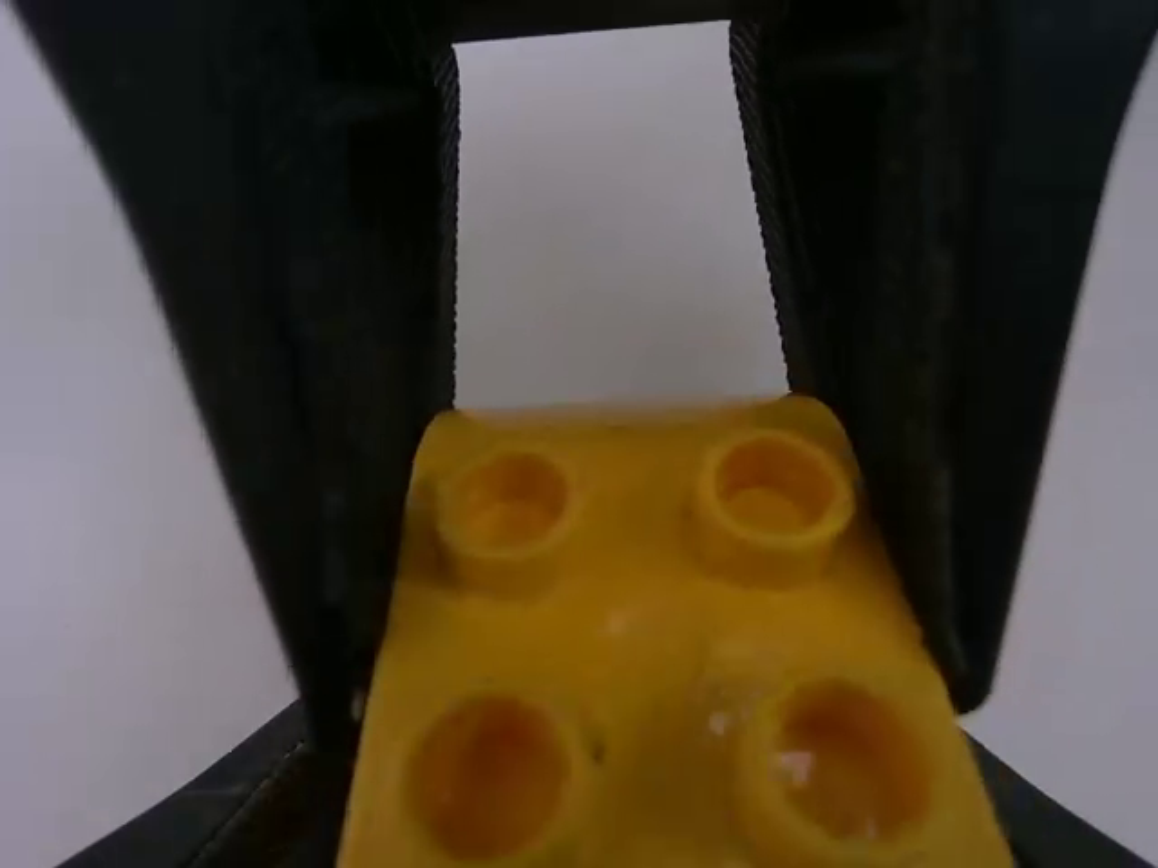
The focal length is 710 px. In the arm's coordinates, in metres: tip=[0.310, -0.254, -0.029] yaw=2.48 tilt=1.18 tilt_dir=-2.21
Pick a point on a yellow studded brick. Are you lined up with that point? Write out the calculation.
Yellow studded brick: pixel (634, 626)
Going straight down, the gripper lands at: (598, 696)
Offset right in the picture ≈ 0.005 m
Offset up in the picture ≈ -0.014 m, ignoring height (the point only appears above the landing spot because of the viewpoint)
Picture right, in the arm's axes = (cos(yaw), sin(yaw)) = (cos(2.48), sin(2.48)) = (-0.789, 0.614)
Picture up, in the arm's axes = (-sin(yaw), cos(yaw)) = (-0.614, -0.789)
Move = offset right × picture right + offset up × picture up = 0.005 × (-0.789, 0.614) + (-0.014) × (-0.614, -0.789) = (0.005, 0.014) m
Goal = tip + move = (0.310, -0.254) + (0.005, 0.014) = (0.315, -0.240) m
Length of the move = √(0.005² + 0.014²) = 0.015 m
Lined up (within 0.02 m)? 0.015 < 0.02, so yes
